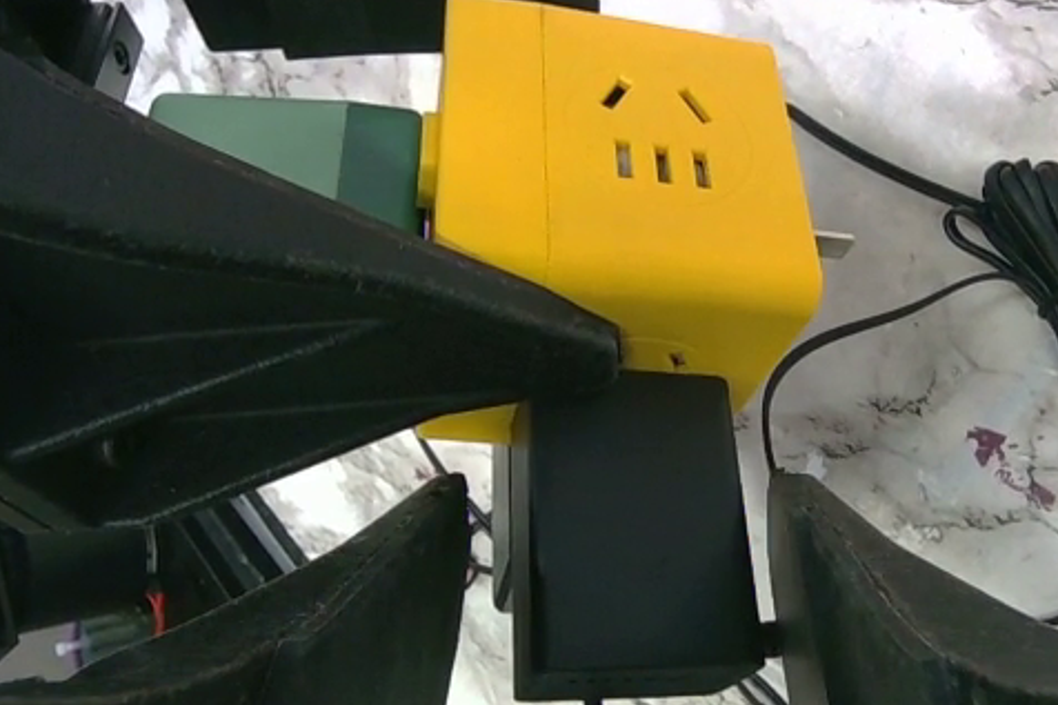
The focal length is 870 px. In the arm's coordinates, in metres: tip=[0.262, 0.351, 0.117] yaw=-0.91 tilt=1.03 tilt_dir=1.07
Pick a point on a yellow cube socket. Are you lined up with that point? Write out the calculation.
Yellow cube socket: at (612, 159)
Where the gripper would land if lowered vertically: (621, 496)
Gap right in the picture: about 0.011 m
Gap up in the picture: about 0.053 m
Picture right, in the arm's axes = (cos(yaw), sin(yaw)) = (cos(-0.91), sin(-0.91)) = (0.614, -0.790)
Picture up, in the arm's axes = (-sin(yaw), cos(yaw)) = (0.790, 0.614)
Move = gap right * picture right + gap up * picture up = 0.011 * (0.614, -0.790) + 0.053 * (0.790, 0.614) = (0.049, 0.024) m
New position = tip + move = (0.262, 0.351) + (0.049, 0.024) = (0.311, 0.375) m
Distance to move = sqrt(0.049^2 + 0.024^2) = 0.055 m
Lined up (within 0.02 m)? 0.055 >= 0.02, so no
